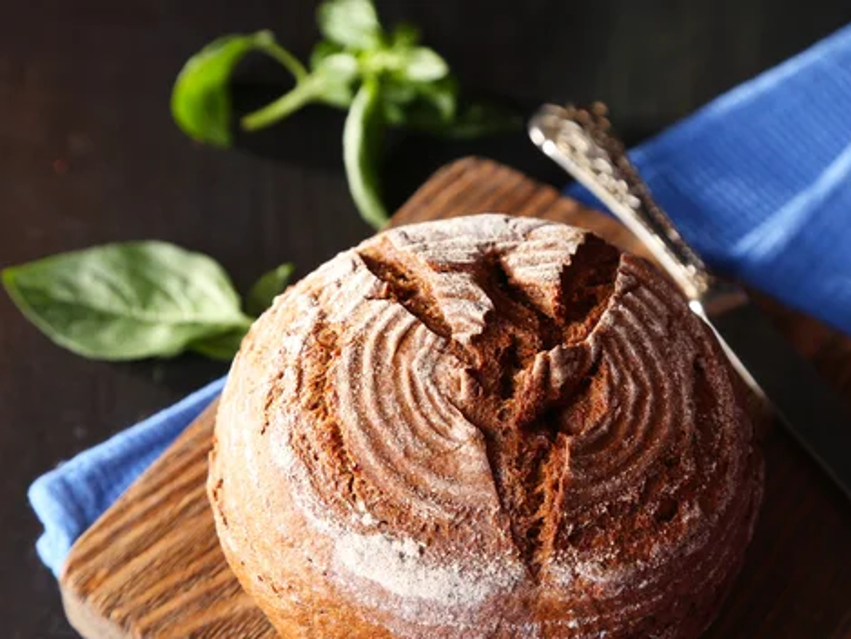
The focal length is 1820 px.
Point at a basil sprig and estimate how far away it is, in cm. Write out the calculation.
Pixel: (138, 300)
Edge pixels: (8, 293), (269, 304)
Apparent size = √((269 - 8)² + (304 - 293)²) = 261 px
Physical size ≈ 9.7 cm
Distance = focal length × physical size / apparent size = 1820 × 9.7 / 261 = 67.6 cm
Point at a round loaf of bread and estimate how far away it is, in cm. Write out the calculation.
Pixel: (487, 465)
Edge pixels: (220, 443), (759, 481)
Apparent size = √((759 - 220)² + (481 - 443)²) = 540 px
Physical size ≈ 16.3 cm
Distance = focal length × physical size / apparent size = 1820 × 16.3 / 540 = 54.9 cm
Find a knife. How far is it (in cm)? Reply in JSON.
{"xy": [766, 358], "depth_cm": 65.0}
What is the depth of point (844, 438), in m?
0.638
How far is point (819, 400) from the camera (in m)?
0.644
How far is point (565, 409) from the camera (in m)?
0.554
